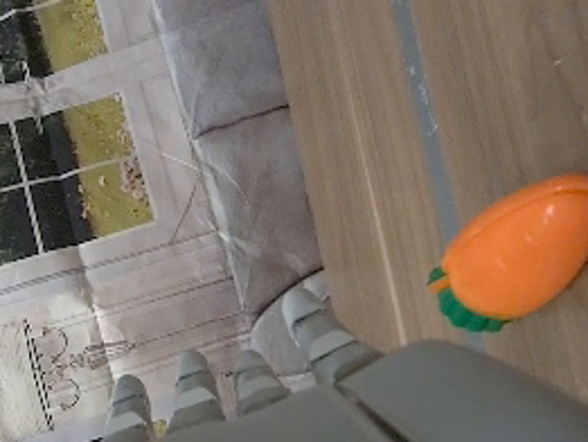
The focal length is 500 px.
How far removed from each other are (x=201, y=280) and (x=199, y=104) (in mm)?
176

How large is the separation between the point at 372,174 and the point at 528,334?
0.164 m

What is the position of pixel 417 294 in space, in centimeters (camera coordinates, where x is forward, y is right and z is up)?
(37.5, 7.6, -4.7)

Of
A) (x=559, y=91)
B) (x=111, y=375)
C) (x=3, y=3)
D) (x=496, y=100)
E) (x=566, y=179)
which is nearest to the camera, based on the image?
(x=566, y=179)

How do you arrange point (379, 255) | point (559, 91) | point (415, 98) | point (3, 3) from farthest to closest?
1. point (3, 3)
2. point (379, 255)
3. point (415, 98)
4. point (559, 91)

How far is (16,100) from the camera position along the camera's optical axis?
1.677ft

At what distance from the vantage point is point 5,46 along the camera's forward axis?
0.524 meters

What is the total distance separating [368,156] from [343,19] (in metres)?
0.091

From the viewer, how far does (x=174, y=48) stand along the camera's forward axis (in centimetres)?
56.7

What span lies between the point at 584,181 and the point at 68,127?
0.466 m

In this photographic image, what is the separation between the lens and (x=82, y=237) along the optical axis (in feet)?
1.604

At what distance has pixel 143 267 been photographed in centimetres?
50.3

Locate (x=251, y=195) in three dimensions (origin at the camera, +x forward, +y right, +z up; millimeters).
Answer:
(558, -47, 25)

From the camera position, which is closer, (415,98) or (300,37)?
(415,98)

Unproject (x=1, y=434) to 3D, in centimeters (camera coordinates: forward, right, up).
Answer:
(42.3, -28.3, -19.3)

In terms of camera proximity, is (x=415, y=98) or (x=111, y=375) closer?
(x=415, y=98)

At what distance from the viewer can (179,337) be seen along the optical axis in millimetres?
503

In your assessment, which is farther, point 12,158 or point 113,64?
point 113,64

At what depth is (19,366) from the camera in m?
0.440

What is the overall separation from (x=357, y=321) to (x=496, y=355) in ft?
0.696

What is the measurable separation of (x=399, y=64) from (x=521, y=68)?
101mm

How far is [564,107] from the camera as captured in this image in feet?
0.762

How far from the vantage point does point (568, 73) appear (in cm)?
22.8
